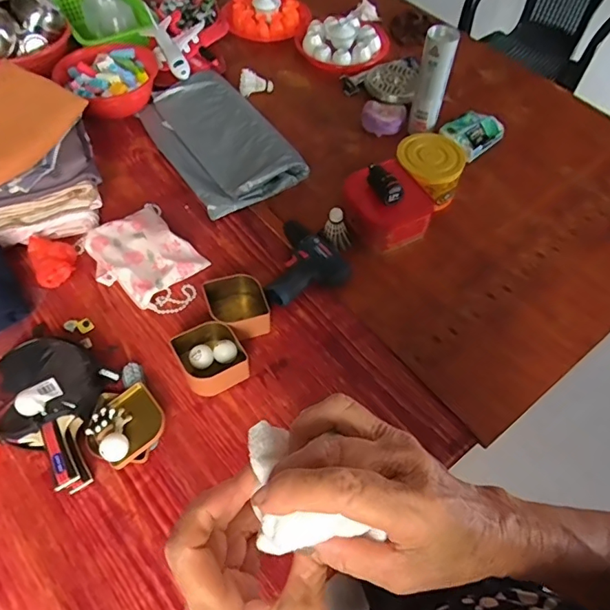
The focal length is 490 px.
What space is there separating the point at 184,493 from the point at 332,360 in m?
0.315

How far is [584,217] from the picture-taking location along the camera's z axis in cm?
102.6

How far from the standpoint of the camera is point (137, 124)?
3.836 feet

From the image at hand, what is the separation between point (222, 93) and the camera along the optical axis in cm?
116.1

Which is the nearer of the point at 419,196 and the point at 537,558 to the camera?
the point at 537,558

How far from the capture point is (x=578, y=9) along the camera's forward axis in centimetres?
153.4

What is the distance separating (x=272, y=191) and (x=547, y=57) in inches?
50.03

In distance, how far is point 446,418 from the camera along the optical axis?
79.2cm

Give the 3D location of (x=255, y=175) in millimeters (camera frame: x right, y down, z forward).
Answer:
(-101, -266, 1011)

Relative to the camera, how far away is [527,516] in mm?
268

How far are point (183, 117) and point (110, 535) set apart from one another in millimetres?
897

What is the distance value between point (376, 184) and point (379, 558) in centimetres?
74.6

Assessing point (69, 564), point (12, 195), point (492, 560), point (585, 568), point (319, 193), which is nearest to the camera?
point (492, 560)

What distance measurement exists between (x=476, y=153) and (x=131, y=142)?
78.4 cm

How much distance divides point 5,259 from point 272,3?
1008 millimetres

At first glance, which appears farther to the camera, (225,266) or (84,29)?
(84,29)

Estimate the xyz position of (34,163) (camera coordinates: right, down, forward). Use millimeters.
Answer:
(-483, -253, 883)

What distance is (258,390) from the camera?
2.674 feet

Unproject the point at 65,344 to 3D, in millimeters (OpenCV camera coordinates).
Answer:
(-392, 65, 808)

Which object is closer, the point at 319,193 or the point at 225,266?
the point at 225,266

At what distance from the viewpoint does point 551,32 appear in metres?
1.643

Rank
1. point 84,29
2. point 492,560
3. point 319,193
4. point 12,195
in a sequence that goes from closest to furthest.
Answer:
point 492,560
point 12,195
point 319,193
point 84,29

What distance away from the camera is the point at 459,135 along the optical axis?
43.16 inches
